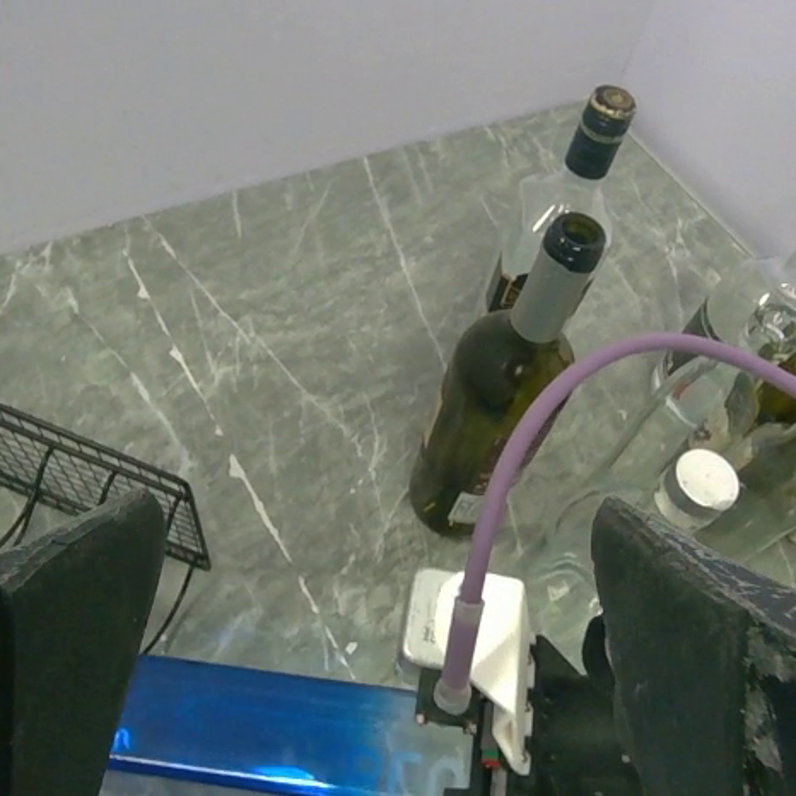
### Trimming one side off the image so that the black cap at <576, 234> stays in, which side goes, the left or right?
Left.

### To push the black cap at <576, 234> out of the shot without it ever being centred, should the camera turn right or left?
Left.

